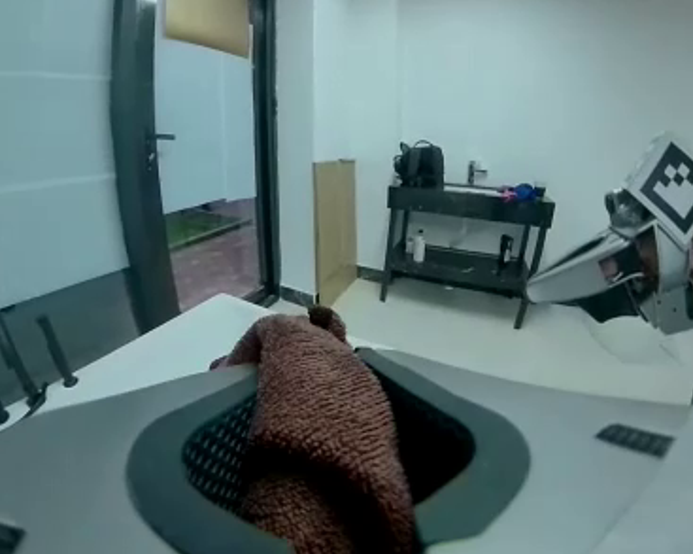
Prompt: Which is the closer of the two, pixel (133, 154) or pixel (250, 84)?
Response: Pixel (133, 154)

Prompt: Quick check: how far is pixel (110, 375) from pixel (250, 84)? Answer in cm.
Response: 150cm

Prompt: What distance separates pixel (110, 375) from the camera? Answer in cm.
Response: 59cm

